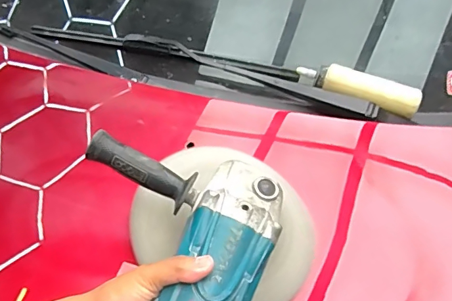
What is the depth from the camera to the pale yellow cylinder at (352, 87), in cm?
69.5
